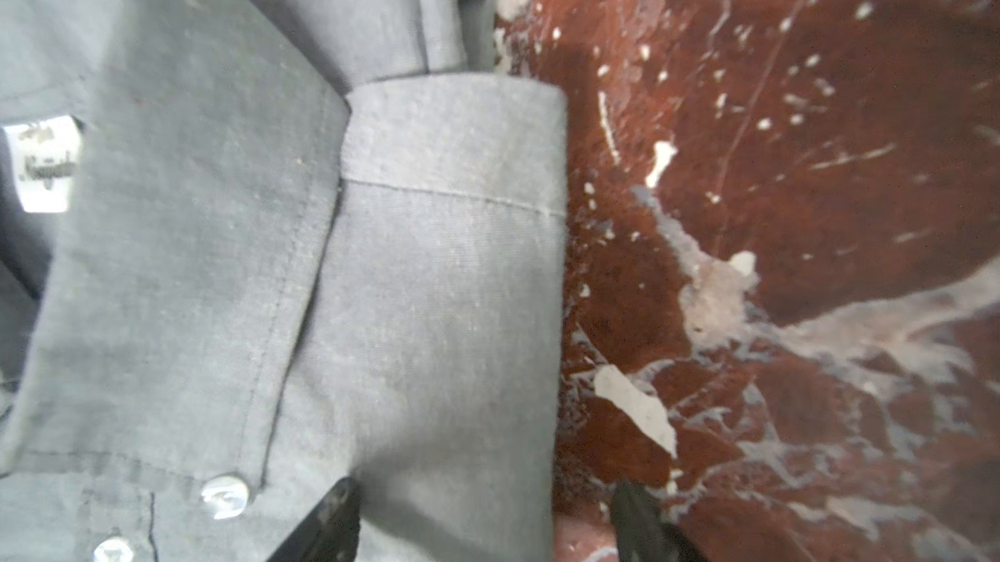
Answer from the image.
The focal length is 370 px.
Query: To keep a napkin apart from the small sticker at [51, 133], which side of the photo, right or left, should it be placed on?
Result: right
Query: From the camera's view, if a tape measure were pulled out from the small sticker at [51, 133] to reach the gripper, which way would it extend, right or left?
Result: right
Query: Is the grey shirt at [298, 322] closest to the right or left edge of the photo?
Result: left
